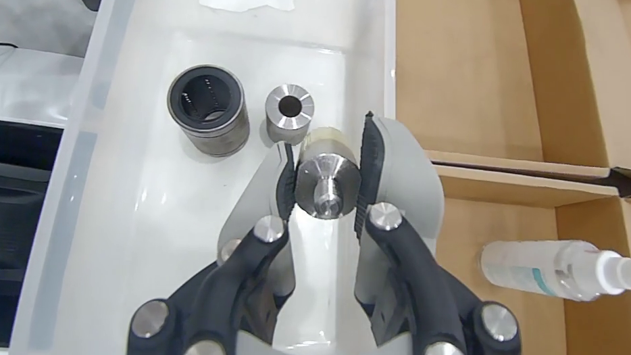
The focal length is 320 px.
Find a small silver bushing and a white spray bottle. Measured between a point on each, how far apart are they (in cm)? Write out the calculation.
Small silver bushing: pixel (288, 113), depth ≈ 26.7 cm
White spray bottle: pixel (558, 270), depth ≈ 21.2 cm
Gap in the image plane ≈ 22.1 cm
Depth gap = 26.7 - 21.2 = 5.5 cm
Straight-line distance = sqrt(gap in the image plane^2 + depth gap^2) = sqrt(22.1^2 + 5.5^2) = 22.8 cm
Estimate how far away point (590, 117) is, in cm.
29.4
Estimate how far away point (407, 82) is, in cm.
33.4
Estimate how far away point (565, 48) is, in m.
0.329
